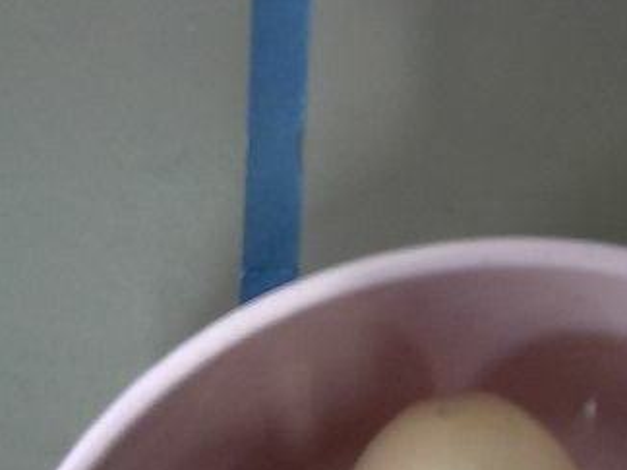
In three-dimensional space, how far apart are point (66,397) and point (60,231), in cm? 3.0
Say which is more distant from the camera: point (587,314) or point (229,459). point (229,459)
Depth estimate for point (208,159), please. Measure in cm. 15.8
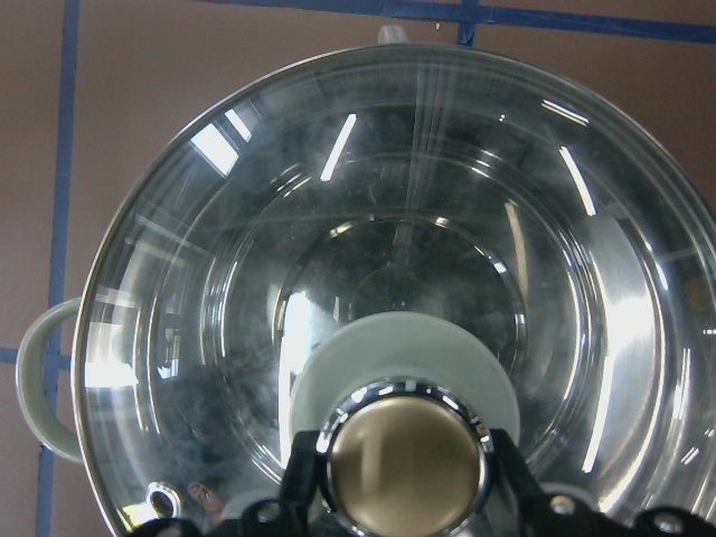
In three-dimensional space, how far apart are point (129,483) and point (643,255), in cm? 21.4
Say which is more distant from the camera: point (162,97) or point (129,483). point (162,97)
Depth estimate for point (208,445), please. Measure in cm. 22.4
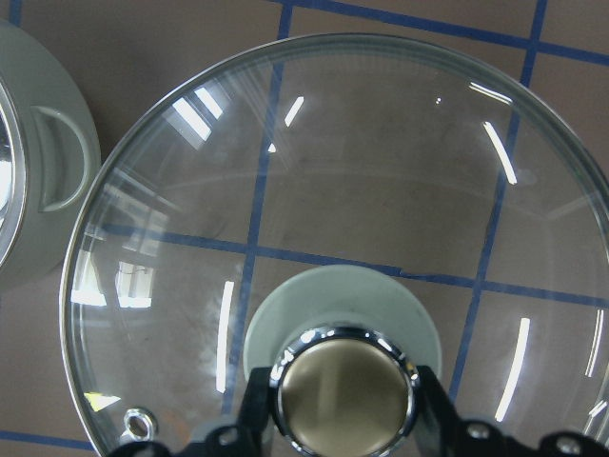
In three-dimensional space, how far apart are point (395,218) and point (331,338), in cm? 32.1
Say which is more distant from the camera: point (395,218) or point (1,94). point (395,218)
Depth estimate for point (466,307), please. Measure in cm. 45.2
